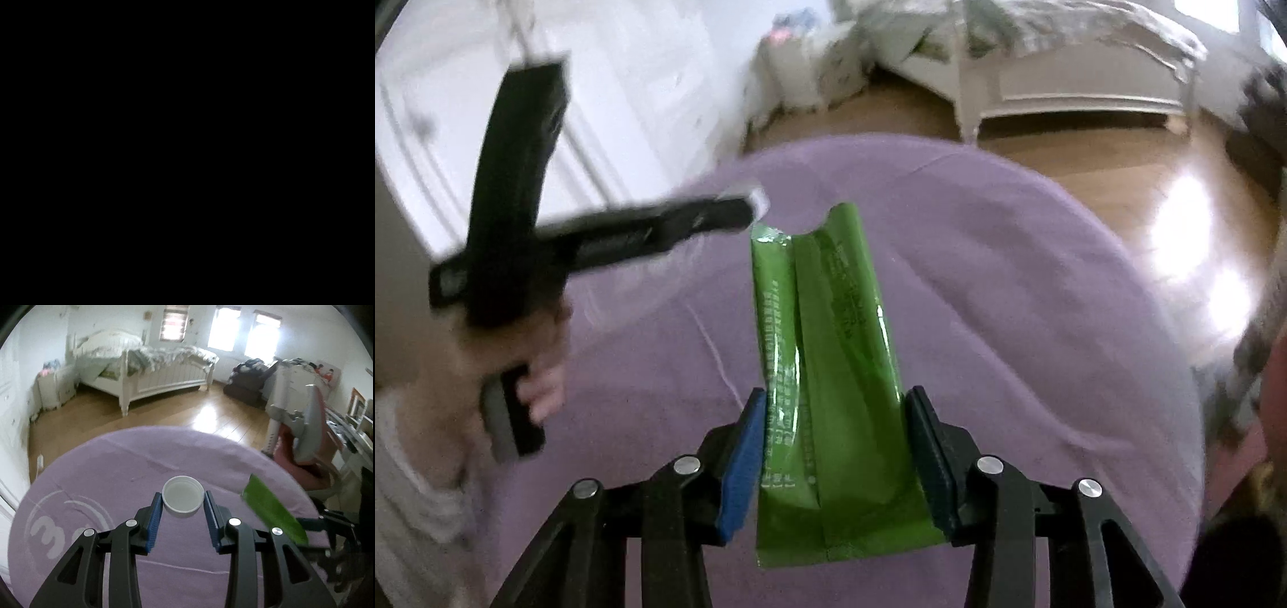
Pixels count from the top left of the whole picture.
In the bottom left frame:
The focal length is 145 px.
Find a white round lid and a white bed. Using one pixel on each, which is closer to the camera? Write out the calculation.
White round lid: pixel (183, 496), depth ≈ 11.0 cm
White bed: pixel (150, 375), depth ≈ 138.9 cm
Depths: 11.0 < 138.9
Closer: white round lid
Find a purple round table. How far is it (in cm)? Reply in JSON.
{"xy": [104, 473], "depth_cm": 20.2}
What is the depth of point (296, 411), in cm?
52.2
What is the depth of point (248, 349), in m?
2.326
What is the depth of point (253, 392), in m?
2.293
